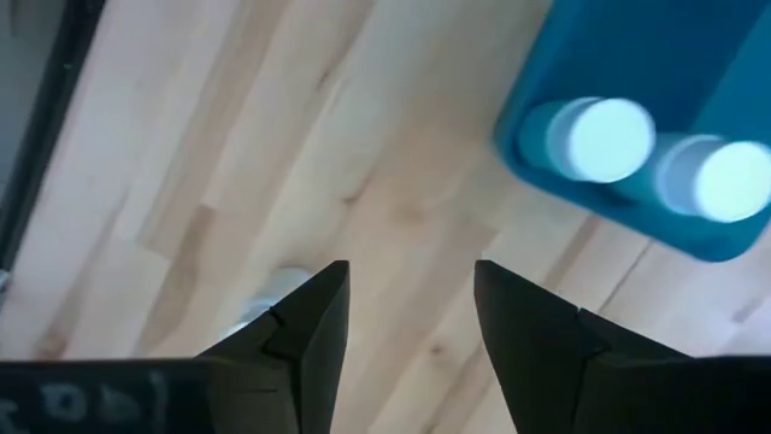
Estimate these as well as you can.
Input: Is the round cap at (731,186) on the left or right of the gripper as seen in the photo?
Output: Right.
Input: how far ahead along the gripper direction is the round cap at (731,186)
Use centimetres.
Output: 6.6 cm.
